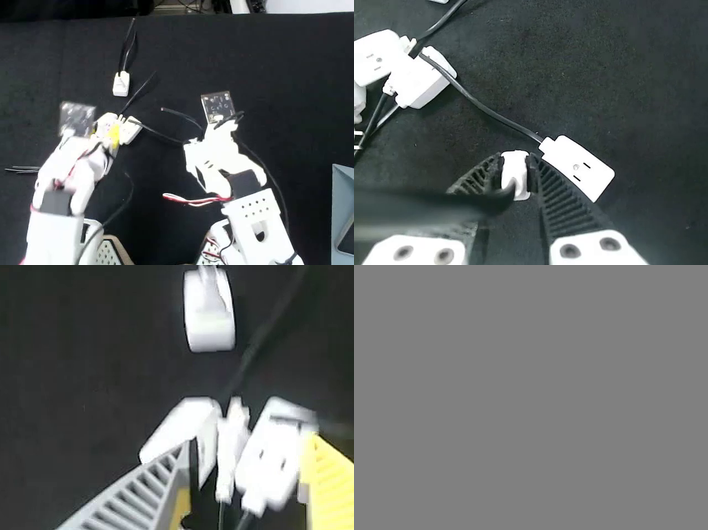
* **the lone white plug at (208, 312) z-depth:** 262 mm
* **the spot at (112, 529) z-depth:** 93 mm
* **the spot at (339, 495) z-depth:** 102 mm
